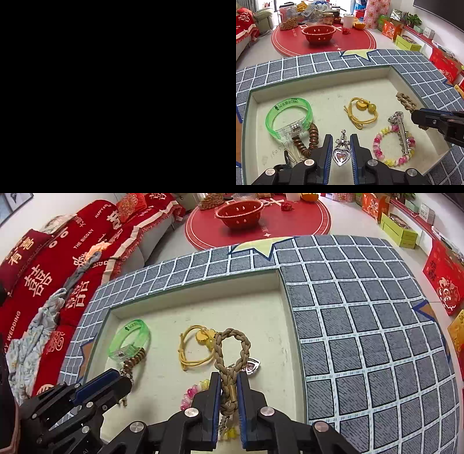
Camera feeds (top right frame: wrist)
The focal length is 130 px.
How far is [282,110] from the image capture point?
191 millimetres

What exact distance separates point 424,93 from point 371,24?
236.0cm

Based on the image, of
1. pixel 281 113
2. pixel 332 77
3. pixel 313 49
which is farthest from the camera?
pixel 313 49

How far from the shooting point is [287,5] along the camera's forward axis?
2.287ft

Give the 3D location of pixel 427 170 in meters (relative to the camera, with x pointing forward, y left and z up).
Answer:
(0.119, -0.102, -0.095)

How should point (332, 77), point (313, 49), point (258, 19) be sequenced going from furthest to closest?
1. point (258, 19)
2. point (313, 49)
3. point (332, 77)

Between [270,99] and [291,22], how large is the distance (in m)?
0.853

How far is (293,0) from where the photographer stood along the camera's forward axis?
307.4 centimetres

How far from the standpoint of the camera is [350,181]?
5.19 inches

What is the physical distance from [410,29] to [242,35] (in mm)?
2449

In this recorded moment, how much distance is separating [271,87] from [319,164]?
17.6 centimetres

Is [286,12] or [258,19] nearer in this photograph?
[286,12]

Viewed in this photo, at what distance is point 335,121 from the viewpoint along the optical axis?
191 millimetres

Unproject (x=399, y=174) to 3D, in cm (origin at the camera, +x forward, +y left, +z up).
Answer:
(6.5, -3.3, -5.1)

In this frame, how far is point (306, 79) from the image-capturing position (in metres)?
0.213

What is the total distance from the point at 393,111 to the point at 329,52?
0.767 feet

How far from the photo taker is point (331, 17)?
871mm

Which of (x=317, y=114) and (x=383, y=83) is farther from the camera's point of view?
(x=383, y=83)

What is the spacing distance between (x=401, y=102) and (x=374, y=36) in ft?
6.785

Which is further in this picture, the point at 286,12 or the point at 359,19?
the point at 359,19

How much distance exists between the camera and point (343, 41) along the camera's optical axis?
0.680 m

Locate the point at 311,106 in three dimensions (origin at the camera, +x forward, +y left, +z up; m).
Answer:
(0.206, 0.064, -0.022)

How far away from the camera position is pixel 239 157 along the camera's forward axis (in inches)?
4.82
